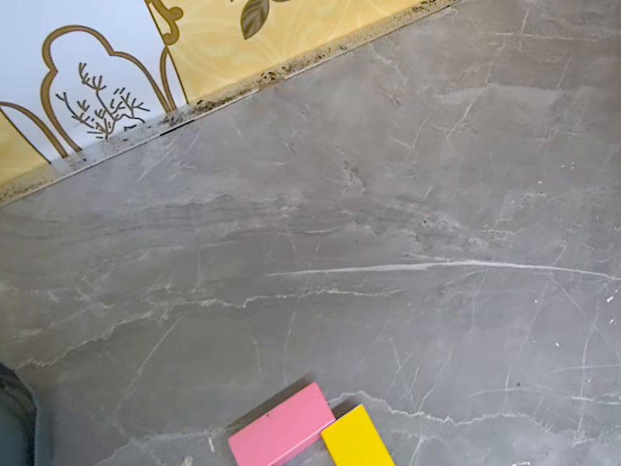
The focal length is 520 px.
**Which has more distance from the camera: the point at (515, 266) or the point at (224, 38)? Return JSON.**
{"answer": "point at (224, 38)"}

**dist the point at (366, 85) to the point at (450, 54), in cm? Return JSON.**
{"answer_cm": 9.5}

**Say the depth of the point at (340, 113). [cm] Return JSON.**
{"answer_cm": 49.0}

**camera to the point at (521, 175) distance pls
[cm] Return JSON.**
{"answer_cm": 42.4}

